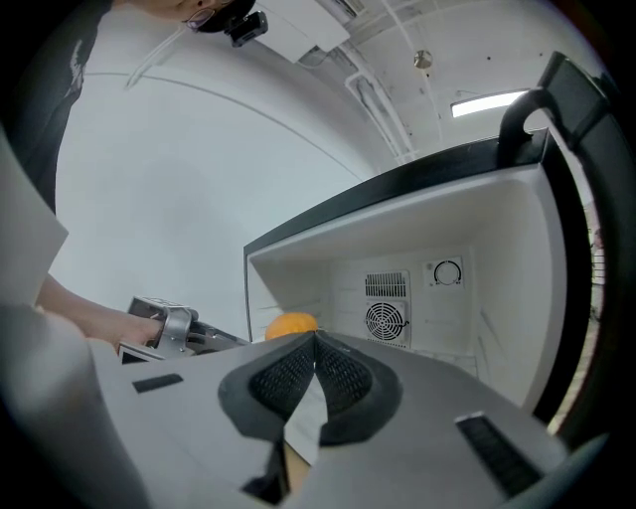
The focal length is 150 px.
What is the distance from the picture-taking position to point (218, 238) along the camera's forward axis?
48.8 centimetres

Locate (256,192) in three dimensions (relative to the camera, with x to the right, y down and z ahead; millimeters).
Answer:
(-275, -283, 619)

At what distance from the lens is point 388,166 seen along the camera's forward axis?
2379 millimetres

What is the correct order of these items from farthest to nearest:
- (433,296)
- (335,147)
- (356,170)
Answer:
(356,170), (335,147), (433,296)

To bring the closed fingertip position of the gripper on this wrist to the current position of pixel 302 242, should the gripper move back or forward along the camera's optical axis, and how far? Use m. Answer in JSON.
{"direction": "forward", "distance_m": 0.057}

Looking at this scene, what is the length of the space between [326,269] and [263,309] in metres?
0.19

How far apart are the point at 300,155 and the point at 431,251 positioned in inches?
37.06

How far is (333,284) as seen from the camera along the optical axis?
1.251 ft

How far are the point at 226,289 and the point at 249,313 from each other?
296mm

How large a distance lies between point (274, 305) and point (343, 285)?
0.544ft

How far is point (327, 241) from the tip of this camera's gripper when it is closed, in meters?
0.09

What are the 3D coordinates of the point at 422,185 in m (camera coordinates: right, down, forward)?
(0.059, -0.040, 0.071)

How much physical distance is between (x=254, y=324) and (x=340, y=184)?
1172mm

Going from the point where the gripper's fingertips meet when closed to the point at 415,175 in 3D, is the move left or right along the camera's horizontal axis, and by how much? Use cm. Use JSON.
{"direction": "right", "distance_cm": 6.4}

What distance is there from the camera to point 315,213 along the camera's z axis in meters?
0.14

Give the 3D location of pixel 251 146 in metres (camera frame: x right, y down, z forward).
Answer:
(-0.325, -0.535, 0.609)

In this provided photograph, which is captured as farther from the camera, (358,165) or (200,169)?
(358,165)

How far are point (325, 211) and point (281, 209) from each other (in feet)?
2.10

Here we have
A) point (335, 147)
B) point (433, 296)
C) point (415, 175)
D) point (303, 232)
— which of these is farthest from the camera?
point (335, 147)

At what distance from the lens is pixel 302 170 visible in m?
0.85

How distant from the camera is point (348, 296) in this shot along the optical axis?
34.5 cm

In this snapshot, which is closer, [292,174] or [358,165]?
[292,174]

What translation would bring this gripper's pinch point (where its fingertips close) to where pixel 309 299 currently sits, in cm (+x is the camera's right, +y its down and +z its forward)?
(-1.4, 5.7, 25.7)

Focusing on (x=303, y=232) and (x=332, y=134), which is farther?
(x=332, y=134)

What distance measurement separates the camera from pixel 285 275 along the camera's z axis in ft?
1.06

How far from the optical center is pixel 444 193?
64mm

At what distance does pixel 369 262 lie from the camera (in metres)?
0.31
